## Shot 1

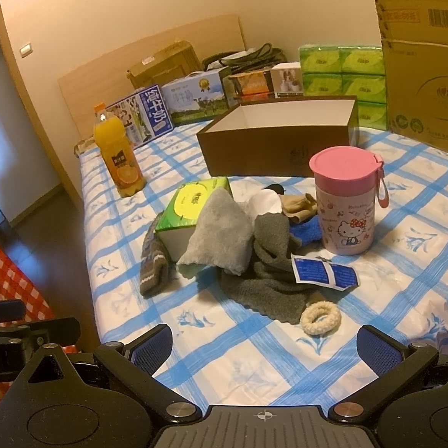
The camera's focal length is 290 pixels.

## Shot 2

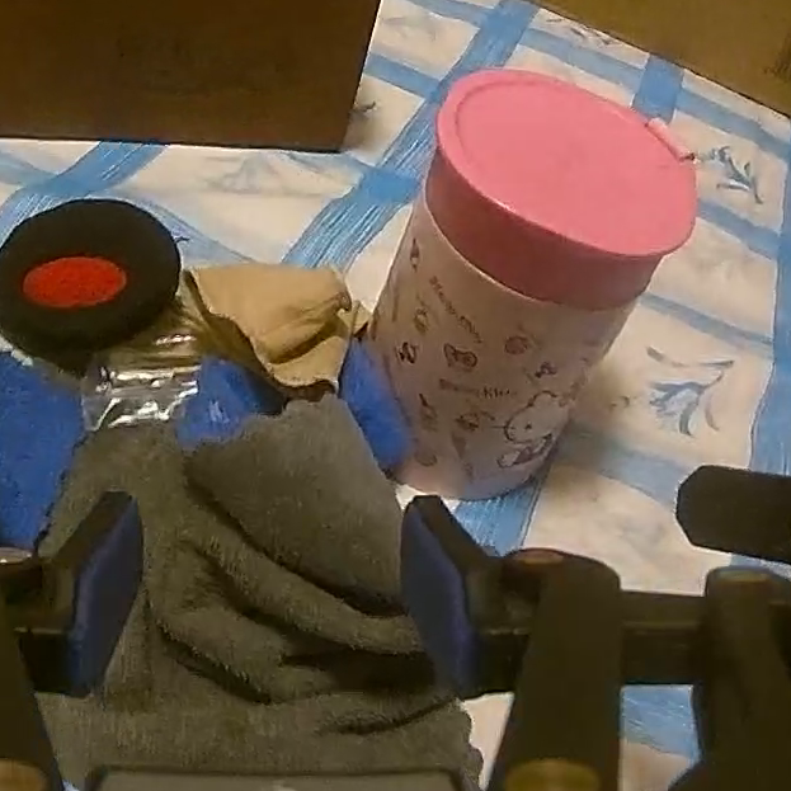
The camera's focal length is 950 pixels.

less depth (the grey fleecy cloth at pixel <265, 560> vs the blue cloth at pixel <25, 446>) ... The grey fleecy cloth
